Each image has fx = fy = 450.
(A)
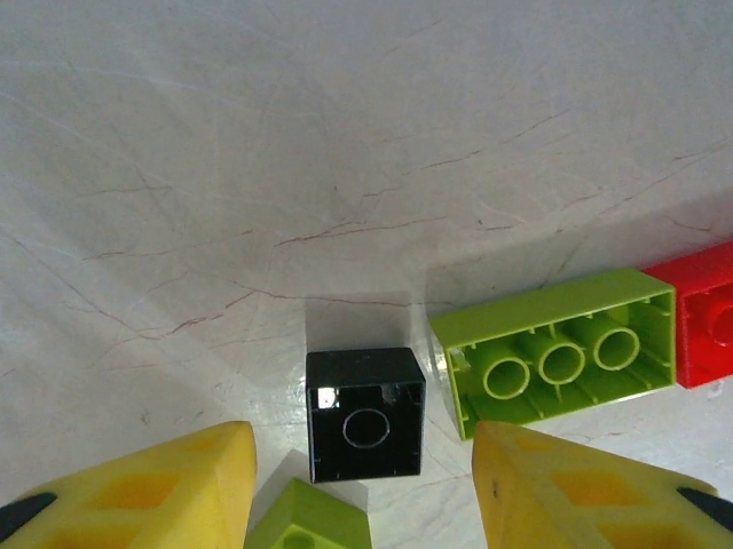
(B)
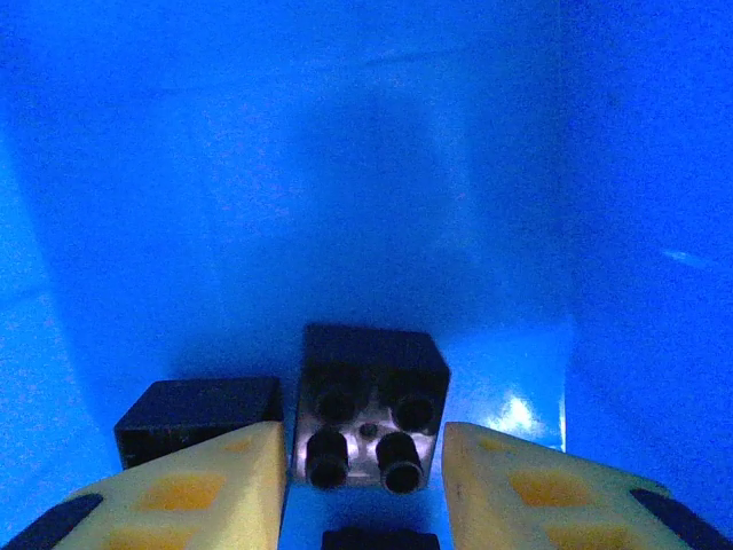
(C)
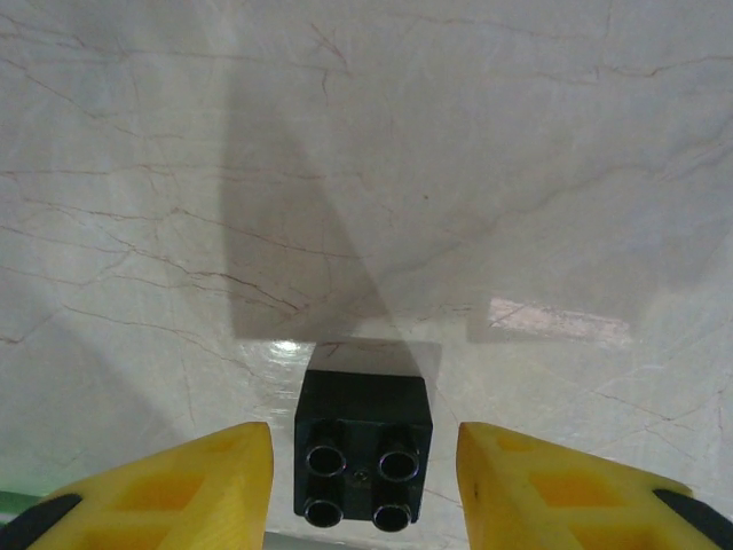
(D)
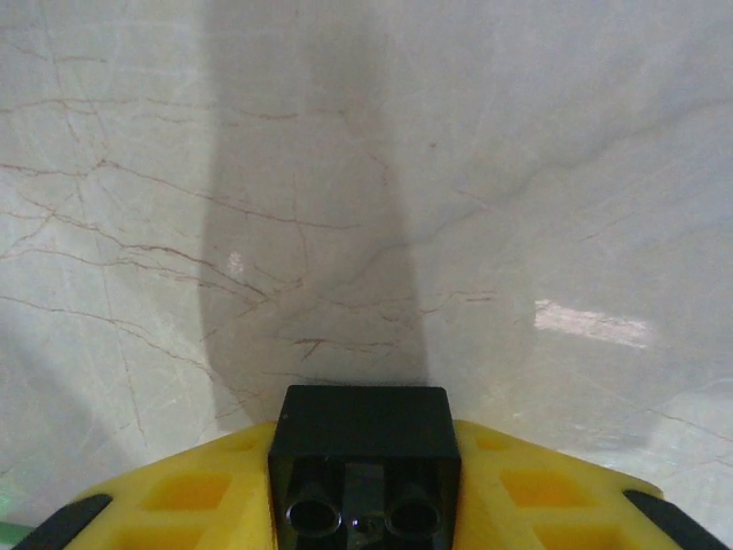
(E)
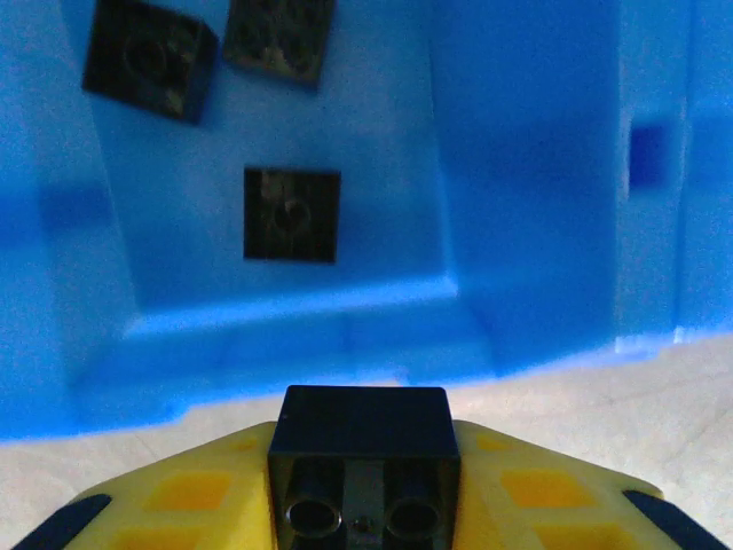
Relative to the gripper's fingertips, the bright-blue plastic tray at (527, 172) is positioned 38 millimeters to the right, 48 millimeters up and 36 millimeters forward.
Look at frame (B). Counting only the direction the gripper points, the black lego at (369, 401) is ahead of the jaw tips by 6 millimeters.
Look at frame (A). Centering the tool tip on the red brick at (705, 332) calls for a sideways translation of 97 millimeters to the right.
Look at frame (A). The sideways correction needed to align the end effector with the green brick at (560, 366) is 56 millimeters to the right.
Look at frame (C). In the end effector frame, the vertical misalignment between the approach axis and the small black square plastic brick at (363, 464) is 11 millimeters down.
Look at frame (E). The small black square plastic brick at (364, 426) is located 17 millimeters from the end effector's fingertips.
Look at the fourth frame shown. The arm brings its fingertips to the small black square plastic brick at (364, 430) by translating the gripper 0 millimeters to the right, 14 millimeters up and 10 millimeters back.
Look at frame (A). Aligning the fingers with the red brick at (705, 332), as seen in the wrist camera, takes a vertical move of 3 millimeters up.
